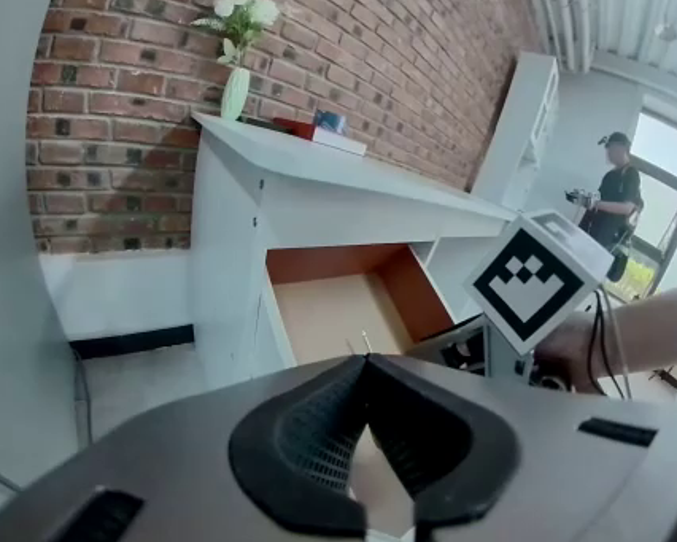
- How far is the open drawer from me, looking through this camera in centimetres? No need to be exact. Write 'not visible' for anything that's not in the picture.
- 40 cm
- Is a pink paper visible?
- no
